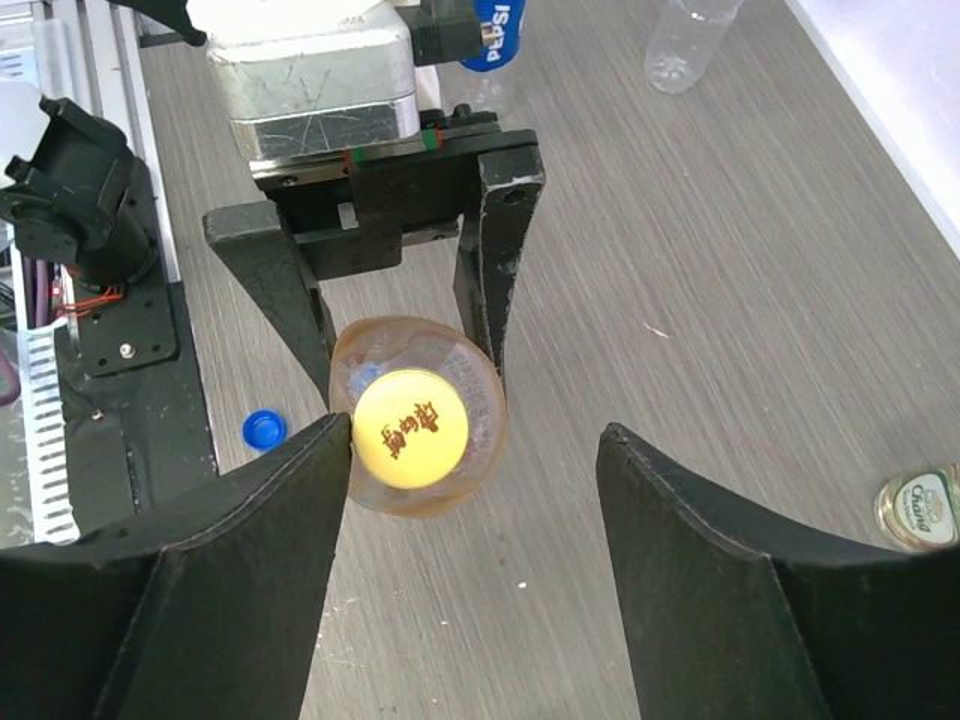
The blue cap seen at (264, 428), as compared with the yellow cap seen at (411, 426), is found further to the left in the image.
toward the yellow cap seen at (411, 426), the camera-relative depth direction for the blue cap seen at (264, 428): closer
